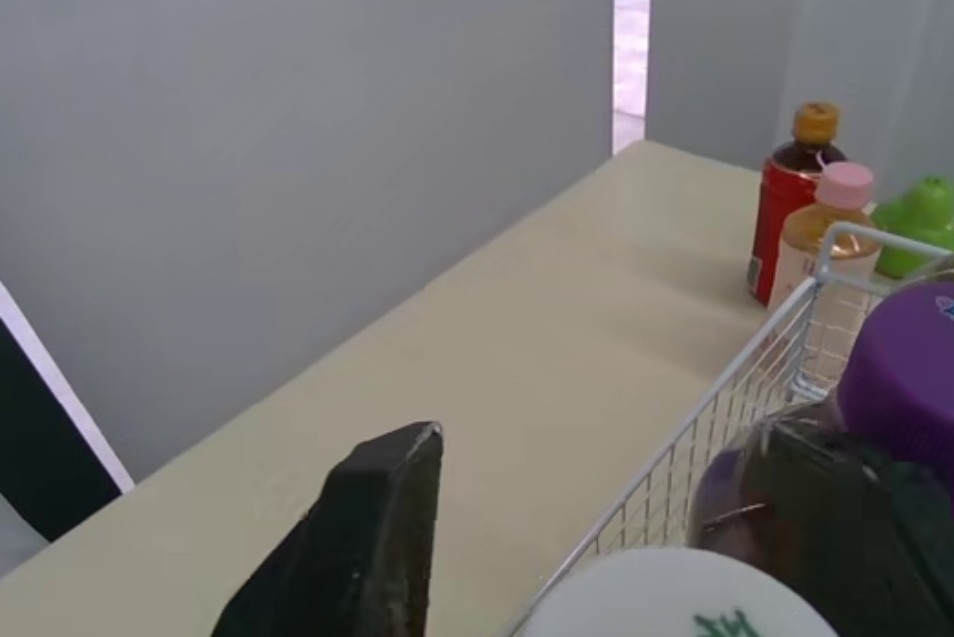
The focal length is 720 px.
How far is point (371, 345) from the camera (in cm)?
58.5
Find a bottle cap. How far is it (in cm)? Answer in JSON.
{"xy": [847, 183], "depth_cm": 41.7}
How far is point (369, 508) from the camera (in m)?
0.073
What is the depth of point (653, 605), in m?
0.068
